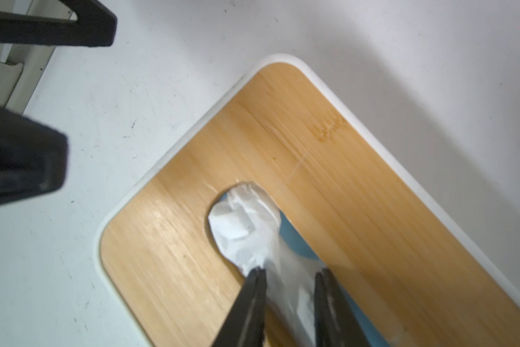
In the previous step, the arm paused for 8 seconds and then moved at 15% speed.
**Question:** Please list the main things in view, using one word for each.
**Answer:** Tissue, lid, surface, gripper

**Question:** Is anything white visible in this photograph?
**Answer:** Yes, there is something white in the photograph.

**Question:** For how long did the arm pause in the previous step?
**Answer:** 8 seconds

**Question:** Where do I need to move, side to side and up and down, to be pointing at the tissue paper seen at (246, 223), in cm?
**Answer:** 1.5 to the left and 1.9 up

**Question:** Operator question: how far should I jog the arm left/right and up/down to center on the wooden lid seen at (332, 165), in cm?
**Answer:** 1.7 to the right and 3.7 up

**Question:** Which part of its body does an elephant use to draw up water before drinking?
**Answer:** An elephant uses its trunk to draw up water.

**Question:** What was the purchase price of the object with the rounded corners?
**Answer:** The photograph does not show its price, so I cannot tell.

